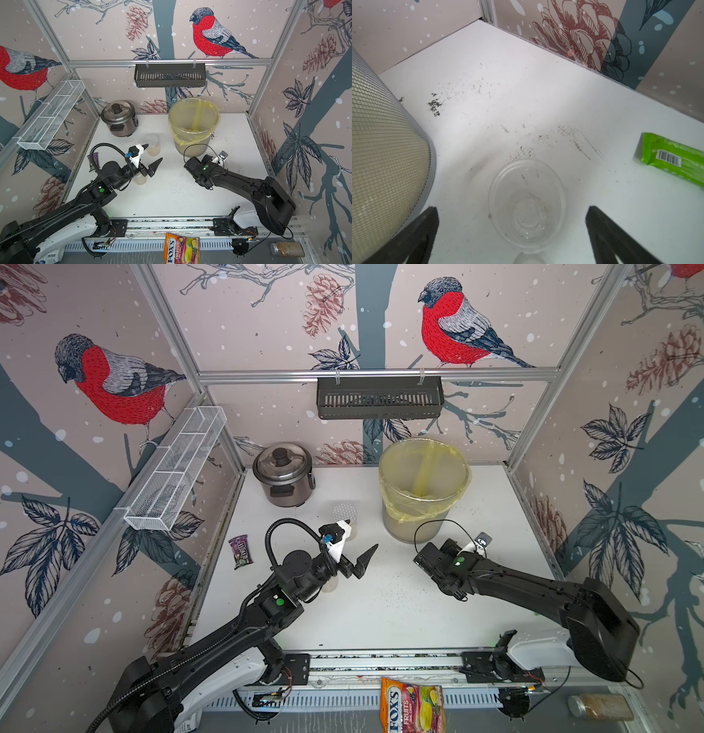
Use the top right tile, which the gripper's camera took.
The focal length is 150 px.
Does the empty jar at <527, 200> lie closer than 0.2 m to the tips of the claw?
yes
